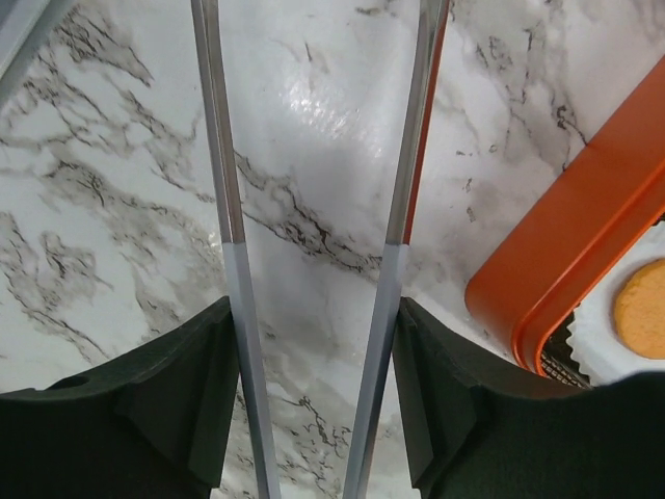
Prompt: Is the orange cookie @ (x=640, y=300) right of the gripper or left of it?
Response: right

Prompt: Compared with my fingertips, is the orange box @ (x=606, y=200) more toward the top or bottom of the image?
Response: top

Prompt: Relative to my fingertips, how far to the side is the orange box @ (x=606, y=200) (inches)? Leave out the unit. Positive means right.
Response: 3.8

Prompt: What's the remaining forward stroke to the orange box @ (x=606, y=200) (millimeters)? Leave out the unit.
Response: 17

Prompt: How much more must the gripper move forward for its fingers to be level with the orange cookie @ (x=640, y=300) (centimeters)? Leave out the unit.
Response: 1.3

